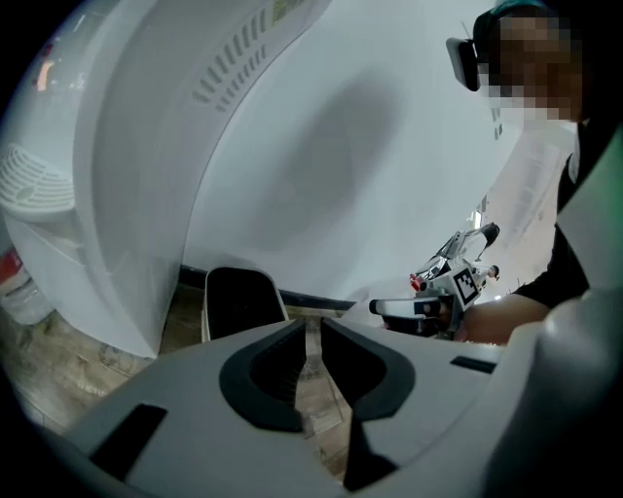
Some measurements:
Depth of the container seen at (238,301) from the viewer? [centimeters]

42.8cm.

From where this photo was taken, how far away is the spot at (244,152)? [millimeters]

269mm.

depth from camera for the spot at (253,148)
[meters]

0.269m.

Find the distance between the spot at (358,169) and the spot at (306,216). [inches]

7.7in.

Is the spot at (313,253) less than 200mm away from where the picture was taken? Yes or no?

No.

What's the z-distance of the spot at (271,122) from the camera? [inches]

9.6in.

